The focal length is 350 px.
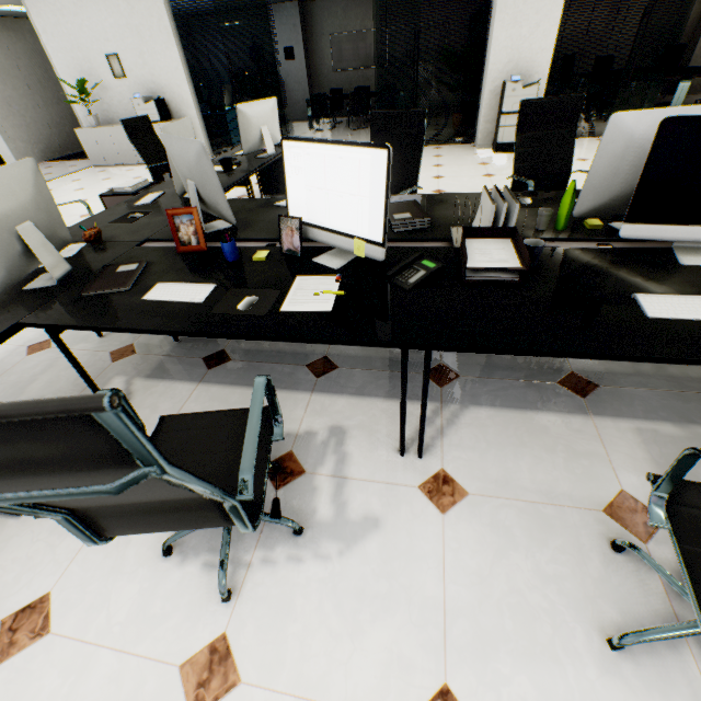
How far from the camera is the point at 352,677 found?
1114mm

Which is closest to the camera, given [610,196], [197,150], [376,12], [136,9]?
[610,196]

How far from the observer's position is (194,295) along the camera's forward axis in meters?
1.56

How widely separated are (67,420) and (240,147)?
198 inches

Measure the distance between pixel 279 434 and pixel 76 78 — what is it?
1070 centimetres

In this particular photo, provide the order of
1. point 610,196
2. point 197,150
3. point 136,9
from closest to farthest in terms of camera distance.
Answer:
point 610,196 → point 197,150 → point 136,9

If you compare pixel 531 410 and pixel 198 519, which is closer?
pixel 198 519

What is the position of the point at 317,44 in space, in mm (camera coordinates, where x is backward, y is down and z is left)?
(-11266, -9840, 1074)

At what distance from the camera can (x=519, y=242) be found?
1521 millimetres

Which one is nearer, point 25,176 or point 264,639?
point 264,639

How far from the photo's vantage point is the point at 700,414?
177cm

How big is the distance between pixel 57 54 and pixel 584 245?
1107 centimetres

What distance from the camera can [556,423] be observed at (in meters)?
1.79

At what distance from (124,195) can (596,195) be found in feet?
13.2

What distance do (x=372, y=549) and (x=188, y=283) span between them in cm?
144

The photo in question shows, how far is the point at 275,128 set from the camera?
4.00 metres

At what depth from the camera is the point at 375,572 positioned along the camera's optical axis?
4.39 feet

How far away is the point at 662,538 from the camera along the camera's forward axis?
135 centimetres

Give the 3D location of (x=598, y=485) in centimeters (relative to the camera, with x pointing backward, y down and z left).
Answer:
(-153, 59, -108)

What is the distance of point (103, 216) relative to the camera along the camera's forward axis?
2.65 meters

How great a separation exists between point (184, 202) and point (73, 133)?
1172 cm

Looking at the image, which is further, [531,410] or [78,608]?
[531,410]

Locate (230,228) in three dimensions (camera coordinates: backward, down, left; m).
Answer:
(-2.23, -0.78, 0.76)
